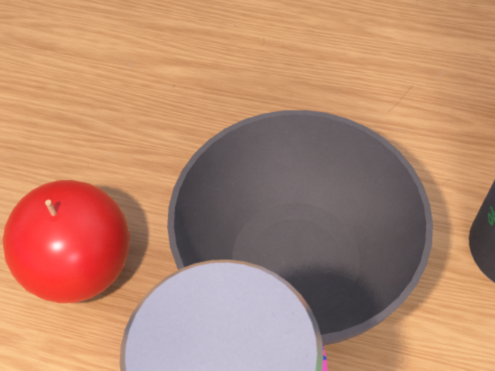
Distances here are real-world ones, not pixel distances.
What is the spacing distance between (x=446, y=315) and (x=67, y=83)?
0.837 feet

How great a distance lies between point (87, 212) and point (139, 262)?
5.5cm

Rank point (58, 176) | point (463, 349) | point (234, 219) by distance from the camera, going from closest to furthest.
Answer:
1. point (463, 349)
2. point (234, 219)
3. point (58, 176)

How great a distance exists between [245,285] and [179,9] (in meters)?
0.28

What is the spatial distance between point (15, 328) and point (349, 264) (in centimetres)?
16.9

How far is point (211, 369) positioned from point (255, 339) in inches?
0.62

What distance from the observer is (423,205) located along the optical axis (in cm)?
33.8

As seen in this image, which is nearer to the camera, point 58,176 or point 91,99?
point 58,176

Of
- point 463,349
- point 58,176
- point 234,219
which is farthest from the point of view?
point 58,176

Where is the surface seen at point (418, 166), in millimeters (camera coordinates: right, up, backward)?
(94, 10, -407)

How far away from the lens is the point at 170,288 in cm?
23.1

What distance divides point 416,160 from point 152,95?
15.8 cm

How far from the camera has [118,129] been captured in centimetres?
42.5

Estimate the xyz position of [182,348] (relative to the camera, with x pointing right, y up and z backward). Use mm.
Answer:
(-20, -49, -221)

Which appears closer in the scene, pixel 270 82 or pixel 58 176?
pixel 58 176

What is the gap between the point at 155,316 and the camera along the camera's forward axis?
0.23m

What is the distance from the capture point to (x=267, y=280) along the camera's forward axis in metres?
0.23

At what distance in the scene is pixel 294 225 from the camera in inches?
15.16

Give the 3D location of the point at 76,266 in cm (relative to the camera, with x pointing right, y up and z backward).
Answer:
(-7.7, -3.6, -33.0)

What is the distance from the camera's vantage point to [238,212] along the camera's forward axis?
383 mm

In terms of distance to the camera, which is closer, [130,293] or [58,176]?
[130,293]

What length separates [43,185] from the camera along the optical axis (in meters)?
0.35

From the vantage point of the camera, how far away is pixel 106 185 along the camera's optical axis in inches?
15.93
